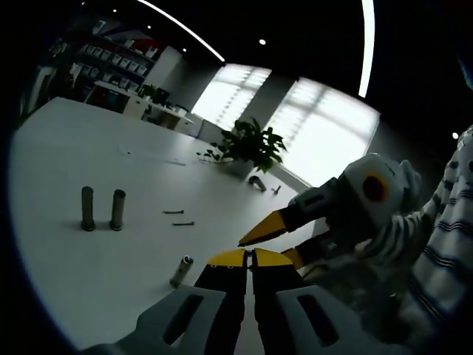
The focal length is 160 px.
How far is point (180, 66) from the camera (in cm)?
419.2
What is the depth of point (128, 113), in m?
1.98
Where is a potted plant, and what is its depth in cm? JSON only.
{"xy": [247, 148], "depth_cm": 93.4}
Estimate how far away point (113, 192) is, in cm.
23.2
